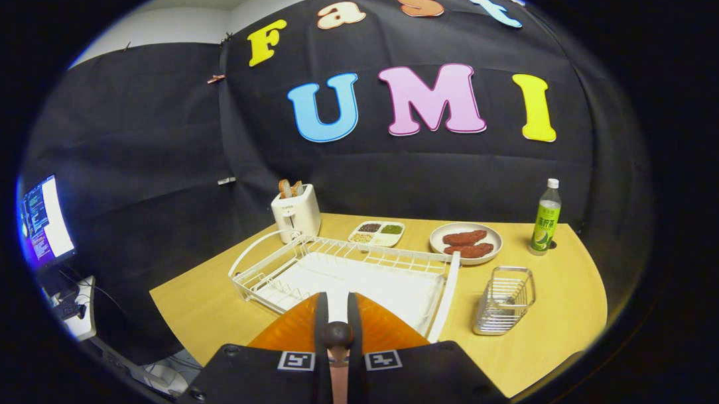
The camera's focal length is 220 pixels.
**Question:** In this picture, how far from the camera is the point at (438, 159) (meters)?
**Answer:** The point at (438, 159) sits about 0.700 meters away.

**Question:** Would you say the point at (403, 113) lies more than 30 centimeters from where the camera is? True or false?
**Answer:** true

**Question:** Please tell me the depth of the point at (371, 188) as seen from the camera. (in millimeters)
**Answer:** That's 818 millimeters.

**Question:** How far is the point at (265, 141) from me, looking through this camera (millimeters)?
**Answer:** Maybe 897 millimeters.

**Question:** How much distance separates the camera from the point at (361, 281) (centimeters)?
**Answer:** About 44.8 centimeters.

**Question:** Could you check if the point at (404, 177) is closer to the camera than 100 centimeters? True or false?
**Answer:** true

